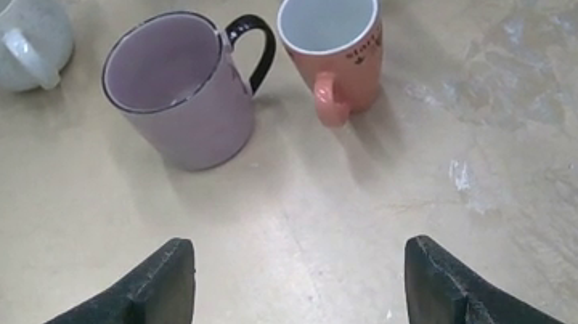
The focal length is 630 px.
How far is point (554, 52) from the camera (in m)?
0.46
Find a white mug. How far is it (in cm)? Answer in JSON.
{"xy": [5, 24], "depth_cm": 50.4}
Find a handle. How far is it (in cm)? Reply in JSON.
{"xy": [244, 24], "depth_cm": 44.6}
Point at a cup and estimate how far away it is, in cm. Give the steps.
Location: (329, 20)
Edge pixels: (297, 66), (381, 25)
Size in the image = sqrt((381 - 297)^2 + (66 - 25)^2) = 93 px
True size ≈ 6.0 cm
Distance = focal length * true size / size in the image = 630 * 6.0 / 93 = 40.6 cm
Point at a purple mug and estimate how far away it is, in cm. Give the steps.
Location: (172, 77)
Edge pixels: (106, 59), (252, 101)
Size in the image = sqrt((252 - 106)^2 + (101 - 59)^2) = 152 px
True size ≈ 10.9 cm
Distance = focal length * true size / size in the image = 630 * 10.9 / 152 = 45.2 cm
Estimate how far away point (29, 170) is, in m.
0.53
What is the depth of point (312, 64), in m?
0.41
